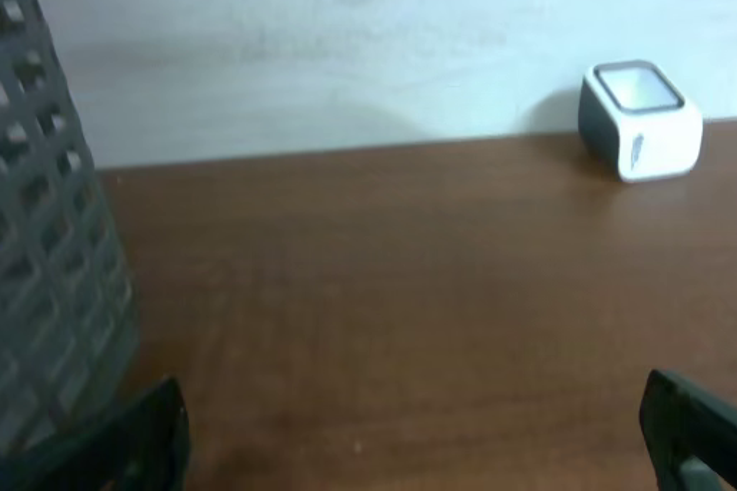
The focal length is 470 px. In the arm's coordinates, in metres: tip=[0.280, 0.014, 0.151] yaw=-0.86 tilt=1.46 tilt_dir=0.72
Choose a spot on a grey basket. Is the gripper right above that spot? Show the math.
Grey basket: at (47, 339)
Where the gripper would land: below the image
Error right in the image ≈ -0.179 m
Error up in the image ≈ 0.092 m
Image right, in the arm's axes = (cos(yaw), sin(yaw)) = (cos(-0.86), sin(-0.86)) = (0.652, -0.758)
Image up, in the arm's axes = (-sin(yaw), cos(yaw)) = (0.758, 0.652)
Move = error right × image right + error up × image up = -0.179 × (0.652, -0.758) + 0.092 × (0.758, 0.652) = (-0.047, 0.196) m
Target = tip + move = (0.280, 0.014) + (-0.047, 0.196) = (0.233, 0.210) m
Length of the move = √((-0.047)² + 0.196²) = 0.202 m
Lined up (within 0.02 m)? 0.202 ≥ 0.02, so no
